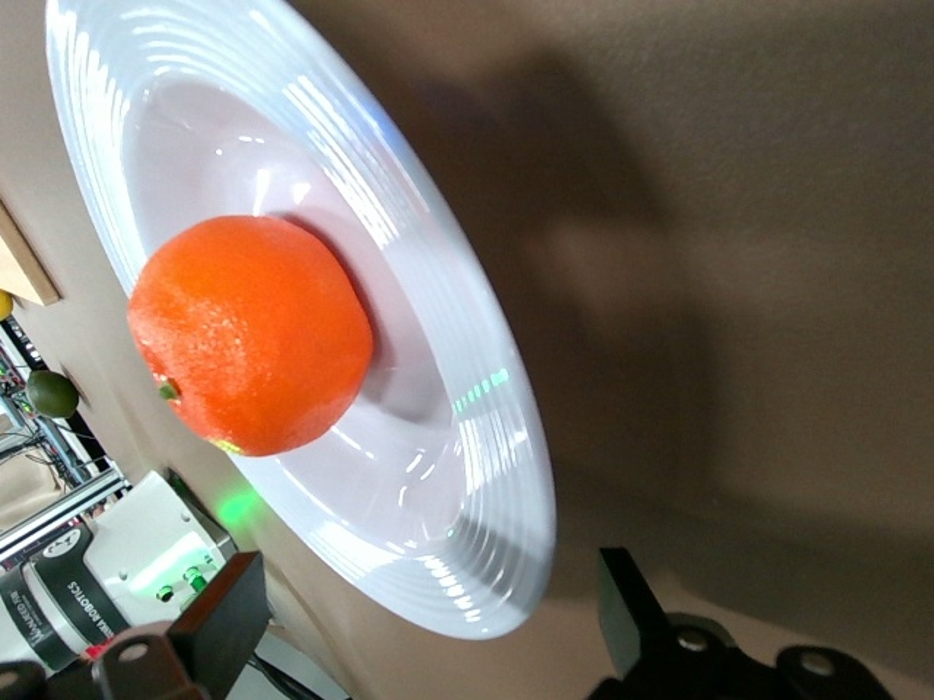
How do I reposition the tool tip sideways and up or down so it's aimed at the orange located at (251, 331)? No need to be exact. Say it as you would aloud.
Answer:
Left forty-six millimetres, up sixty-seven millimetres
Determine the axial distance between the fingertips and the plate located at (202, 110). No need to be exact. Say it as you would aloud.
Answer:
Five millimetres
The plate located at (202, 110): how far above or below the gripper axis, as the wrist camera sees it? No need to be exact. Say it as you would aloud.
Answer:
Up one hundred twenty-seven millimetres
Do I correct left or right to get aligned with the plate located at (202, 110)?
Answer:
Left
